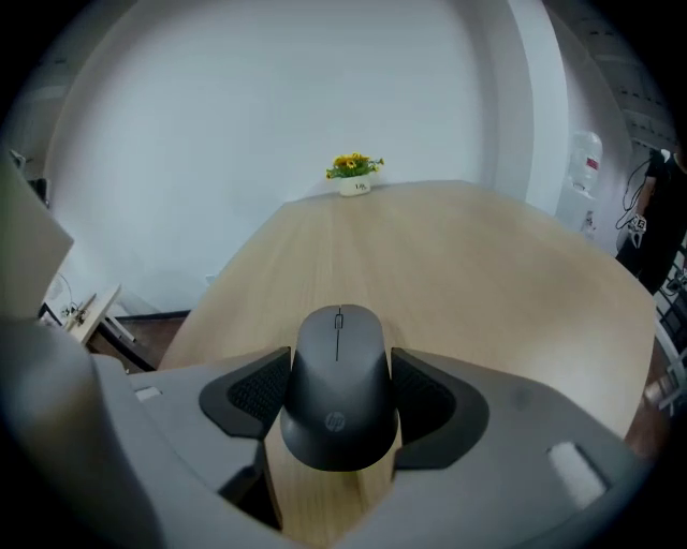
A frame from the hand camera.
I need to know which is nearer the camera, the spot at pixel column 322, row 278 or the dark grey computer mouse @ column 338, row 381.
dark grey computer mouse @ column 338, row 381
Now find how far the dark grey computer mouse @ column 338, row 381 is from the spot at pixel column 336, row 238. Give it in centimeters. Round it. Number only.
28
I'd like the distance from the camera to the spot at pixel column 287, row 311. Give it in centimeters. Round it. Number only.
18
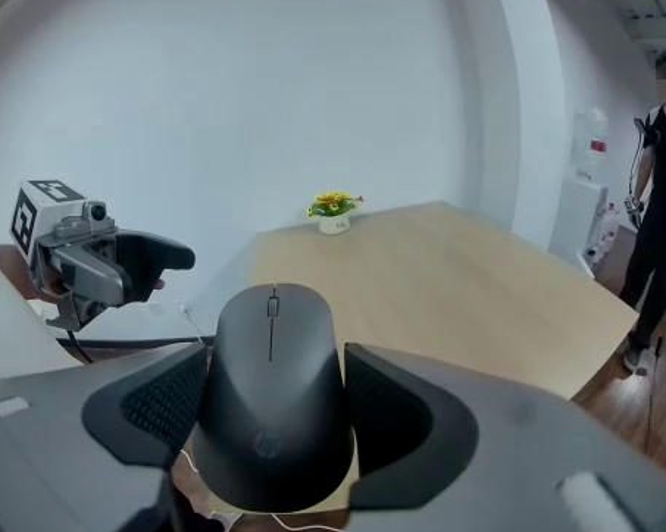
I need to know which is nearer the camera, the computer mouse @ column 277, row 397 or the spot at pixel column 365, row 235.
computer mouse @ column 277, row 397
Now find how far the spot at pixel column 459, row 254 is from the computer mouse @ column 277, row 397. Give it in centimeters. Round it. Number only.
76
I'd like the distance from the camera to the spot at pixel column 260, row 312. Give it in centimeters. Round it. Number only.
10
